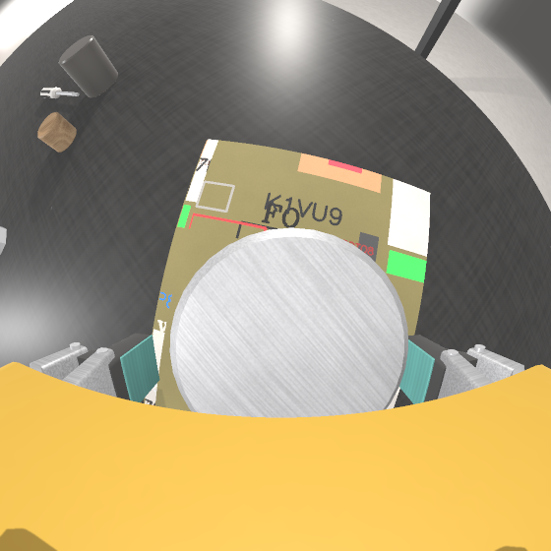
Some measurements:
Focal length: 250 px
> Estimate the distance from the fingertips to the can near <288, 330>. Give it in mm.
31 millimetres
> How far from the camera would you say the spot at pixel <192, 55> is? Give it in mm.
143 millimetres
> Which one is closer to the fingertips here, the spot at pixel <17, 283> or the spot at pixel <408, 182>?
The spot at pixel <408, 182>
